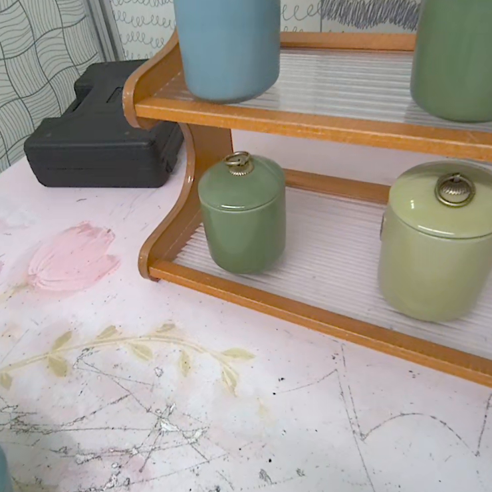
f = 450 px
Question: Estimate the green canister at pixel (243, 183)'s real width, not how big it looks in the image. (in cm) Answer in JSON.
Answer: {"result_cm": 7.0}

